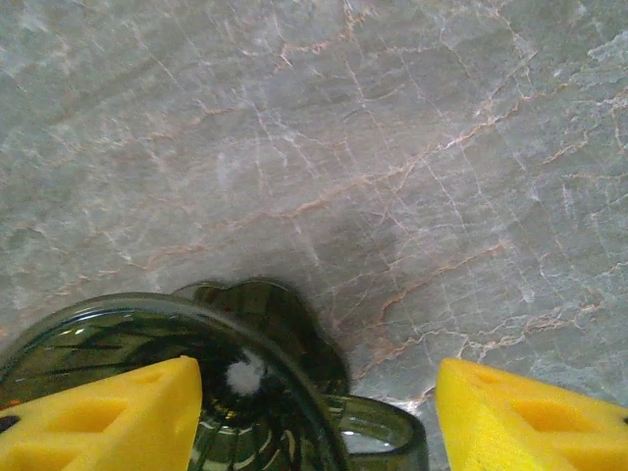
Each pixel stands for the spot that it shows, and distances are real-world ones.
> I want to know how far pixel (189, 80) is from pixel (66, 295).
The distance from pixel (189, 80) to pixel (66, 295) is 0.120 metres.
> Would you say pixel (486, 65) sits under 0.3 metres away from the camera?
Yes.
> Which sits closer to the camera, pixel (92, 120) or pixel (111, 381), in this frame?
For pixel (92, 120) versus pixel (111, 381), closer to the camera is pixel (111, 381).
